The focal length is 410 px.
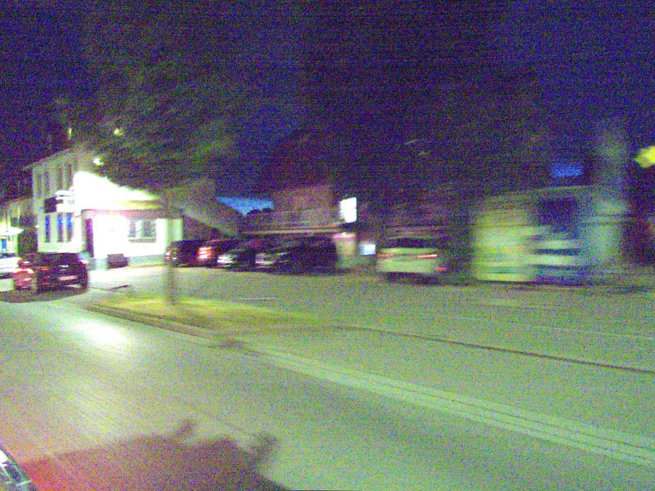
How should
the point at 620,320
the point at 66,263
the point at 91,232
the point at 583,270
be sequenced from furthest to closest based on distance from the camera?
the point at 91,232 → the point at 66,263 → the point at 583,270 → the point at 620,320

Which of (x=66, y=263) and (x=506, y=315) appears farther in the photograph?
(x=66, y=263)

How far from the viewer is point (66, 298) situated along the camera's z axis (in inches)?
473

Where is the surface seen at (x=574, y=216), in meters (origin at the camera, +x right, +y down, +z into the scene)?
(5.75, -0.65, 9.70)

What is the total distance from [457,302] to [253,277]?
888 centimetres

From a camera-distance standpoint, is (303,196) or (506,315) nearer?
(506,315)

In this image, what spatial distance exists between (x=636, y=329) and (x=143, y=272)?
19.7 meters

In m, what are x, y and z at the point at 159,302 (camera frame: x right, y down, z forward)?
(-4.09, 1.35, 9.83)

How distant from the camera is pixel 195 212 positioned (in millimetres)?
29864

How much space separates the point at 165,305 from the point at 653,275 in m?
12.1

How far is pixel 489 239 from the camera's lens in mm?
10609

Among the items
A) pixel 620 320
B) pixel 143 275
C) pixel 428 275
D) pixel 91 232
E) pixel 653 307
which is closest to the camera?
pixel 620 320

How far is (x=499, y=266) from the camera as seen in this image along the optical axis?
34.4 ft

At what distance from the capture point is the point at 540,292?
932cm

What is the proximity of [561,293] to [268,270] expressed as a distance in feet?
39.6

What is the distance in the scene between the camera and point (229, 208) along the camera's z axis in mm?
32151

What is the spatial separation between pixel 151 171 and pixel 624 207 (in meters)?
14.7

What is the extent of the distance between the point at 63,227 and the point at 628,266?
29143 millimetres

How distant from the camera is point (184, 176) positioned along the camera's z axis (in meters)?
8.82

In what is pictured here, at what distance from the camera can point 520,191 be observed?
11350 mm

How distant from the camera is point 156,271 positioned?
20168 mm

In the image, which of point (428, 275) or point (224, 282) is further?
point (224, 282)

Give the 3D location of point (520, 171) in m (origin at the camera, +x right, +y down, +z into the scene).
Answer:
(5.20, -1.95, 11.19)
